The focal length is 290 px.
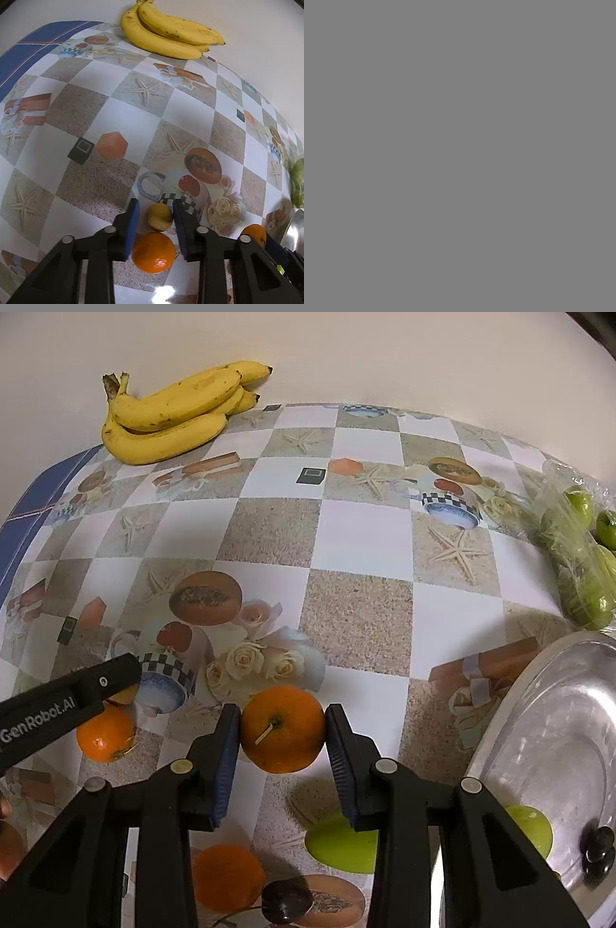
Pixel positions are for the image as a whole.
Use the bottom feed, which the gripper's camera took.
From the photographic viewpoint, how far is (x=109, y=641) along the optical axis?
6.97 inches

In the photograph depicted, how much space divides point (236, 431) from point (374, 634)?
275 mm

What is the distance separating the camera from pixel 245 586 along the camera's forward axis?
0.185m

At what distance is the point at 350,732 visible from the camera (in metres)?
0.090

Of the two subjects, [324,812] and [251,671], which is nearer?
[324,812]

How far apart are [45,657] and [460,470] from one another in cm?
41.7

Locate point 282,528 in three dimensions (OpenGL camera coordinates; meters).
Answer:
(-0.017, 0.066, -0.202)

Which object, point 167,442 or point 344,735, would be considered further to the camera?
point 167,442

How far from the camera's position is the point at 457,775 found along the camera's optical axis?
0.129 m

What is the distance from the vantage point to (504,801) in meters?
0.115

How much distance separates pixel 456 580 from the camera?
0.576 feet

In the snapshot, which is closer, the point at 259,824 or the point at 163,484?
the point at 259,824

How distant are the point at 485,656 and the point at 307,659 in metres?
0.110

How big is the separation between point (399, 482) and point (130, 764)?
0.287 meters

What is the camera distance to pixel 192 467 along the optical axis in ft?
0.825

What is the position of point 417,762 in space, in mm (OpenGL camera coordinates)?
(60, -74, -135)

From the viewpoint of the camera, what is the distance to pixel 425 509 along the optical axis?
20.1cm
